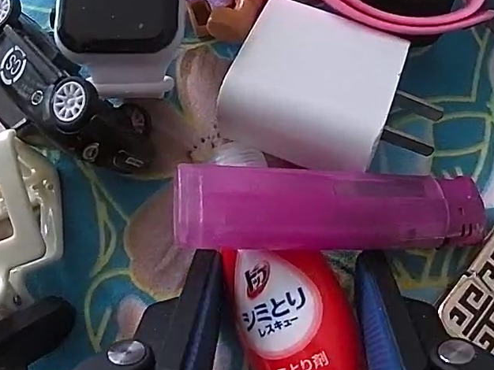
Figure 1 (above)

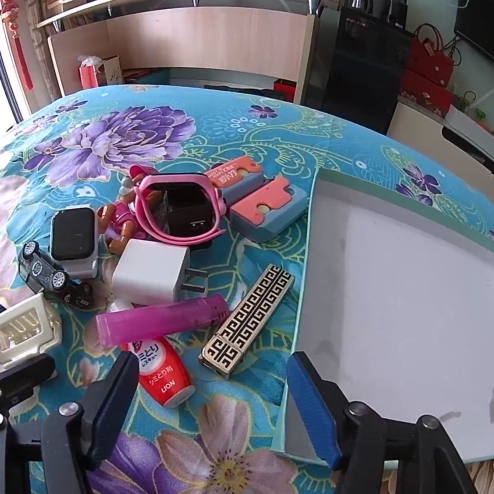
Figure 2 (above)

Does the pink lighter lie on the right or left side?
Left
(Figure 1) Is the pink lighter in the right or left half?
Right
